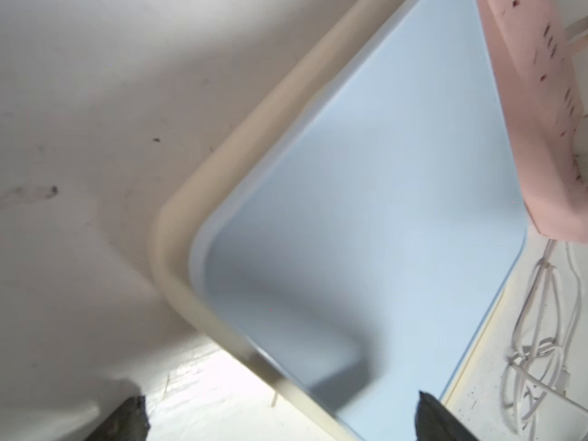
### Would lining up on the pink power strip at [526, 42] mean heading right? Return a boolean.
true

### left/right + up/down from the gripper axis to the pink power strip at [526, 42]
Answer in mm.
113 millimetres to the right, 100 millimetres up.

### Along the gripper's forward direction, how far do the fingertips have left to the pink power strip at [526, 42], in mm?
Approx. 96 millimetres.

